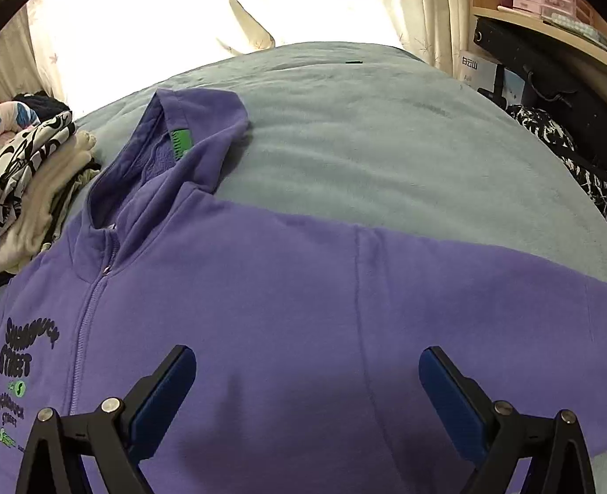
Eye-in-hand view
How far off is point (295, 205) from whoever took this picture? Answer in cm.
It's 23cm away.

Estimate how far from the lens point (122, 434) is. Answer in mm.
That's 50mm.

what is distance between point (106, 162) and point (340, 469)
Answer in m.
0.56m or so.

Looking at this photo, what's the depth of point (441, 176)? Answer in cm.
It's roughly 24cm from the lens.

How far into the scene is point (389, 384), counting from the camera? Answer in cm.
Looks like 12cm.

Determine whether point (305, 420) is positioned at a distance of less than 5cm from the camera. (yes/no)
No.

